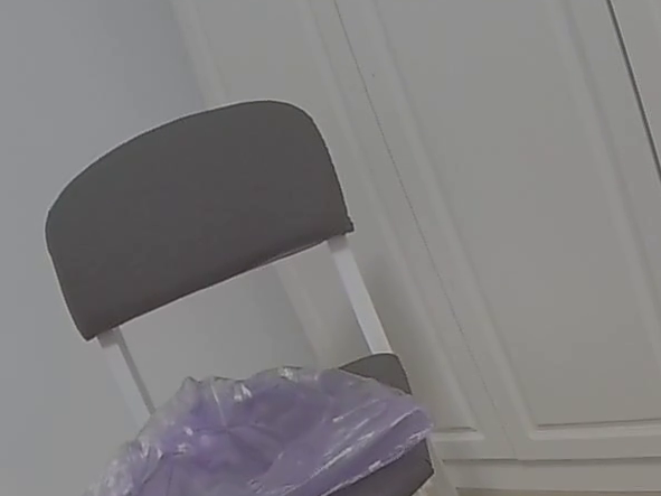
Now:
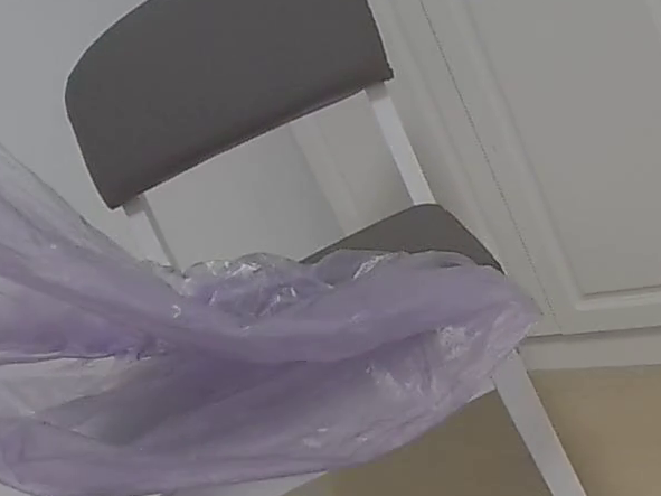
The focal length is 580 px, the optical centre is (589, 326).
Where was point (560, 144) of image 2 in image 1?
[515, 288]
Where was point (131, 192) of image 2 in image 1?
[106, 325]
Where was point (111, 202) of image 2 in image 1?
[86, 333]
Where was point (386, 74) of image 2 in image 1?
[347, 227]
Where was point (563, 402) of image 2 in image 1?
out of view
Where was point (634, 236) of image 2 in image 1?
[584, 376]
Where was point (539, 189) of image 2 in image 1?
[495, 327]
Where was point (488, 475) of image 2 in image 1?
out of view
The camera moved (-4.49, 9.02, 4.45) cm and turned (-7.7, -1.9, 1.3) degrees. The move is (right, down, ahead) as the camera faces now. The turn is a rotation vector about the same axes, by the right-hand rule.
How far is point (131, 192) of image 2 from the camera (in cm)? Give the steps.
In image 1: (106, 325)
Lens distortion: too large to triangulate
Depth ≈ 56.4 cm
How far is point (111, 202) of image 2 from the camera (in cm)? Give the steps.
In image 1: (86, 333)
Lens distortion: too large to triangulate
Depth ≈ 55.7 cm
